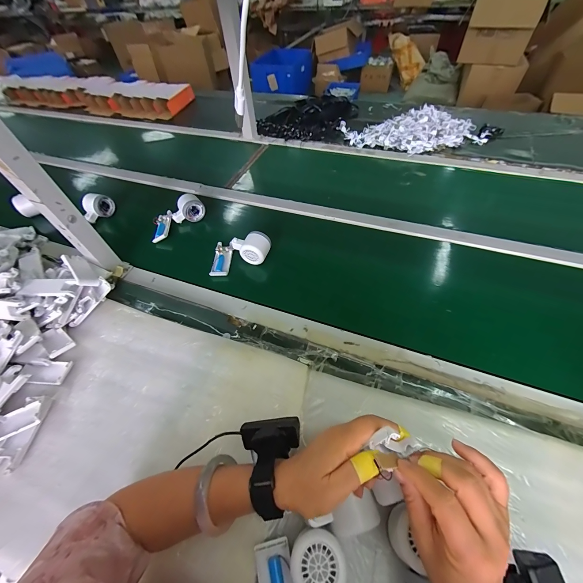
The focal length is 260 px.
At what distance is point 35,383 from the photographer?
439 millimetres

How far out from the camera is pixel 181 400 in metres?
0.418

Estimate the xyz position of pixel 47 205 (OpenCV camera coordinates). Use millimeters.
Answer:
(-422, -149, 455)

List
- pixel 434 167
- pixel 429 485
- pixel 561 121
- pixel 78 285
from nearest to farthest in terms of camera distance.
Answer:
pixel 429 485
pixel 78 285
pixel 434 167
pixel 561 121

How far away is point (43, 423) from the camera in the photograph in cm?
40.6

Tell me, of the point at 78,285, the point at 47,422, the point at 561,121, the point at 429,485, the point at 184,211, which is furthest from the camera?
the point at 561,121

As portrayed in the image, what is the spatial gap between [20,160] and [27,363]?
13.20 inches

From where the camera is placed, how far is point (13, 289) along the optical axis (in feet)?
1.571

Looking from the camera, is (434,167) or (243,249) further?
(434,167)

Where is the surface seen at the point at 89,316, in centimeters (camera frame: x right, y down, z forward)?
(-40.2, 5.0, 52.3)

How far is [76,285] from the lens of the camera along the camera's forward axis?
0.507 metres

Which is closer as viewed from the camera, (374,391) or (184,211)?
(374,391)

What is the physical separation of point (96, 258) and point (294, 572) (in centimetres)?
63.2

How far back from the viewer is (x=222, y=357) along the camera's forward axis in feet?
1.491

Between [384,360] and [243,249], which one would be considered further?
[243,249]

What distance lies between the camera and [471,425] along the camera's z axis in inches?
14.76

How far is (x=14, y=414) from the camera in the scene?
1.346ft

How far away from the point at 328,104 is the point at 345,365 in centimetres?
105.3

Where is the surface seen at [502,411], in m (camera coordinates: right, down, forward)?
(0.307, 0.175, 0.383)

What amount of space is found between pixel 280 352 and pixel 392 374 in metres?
0.190

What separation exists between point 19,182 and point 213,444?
1.666 feet

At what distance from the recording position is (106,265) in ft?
1.930

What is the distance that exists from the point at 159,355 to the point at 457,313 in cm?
74.5
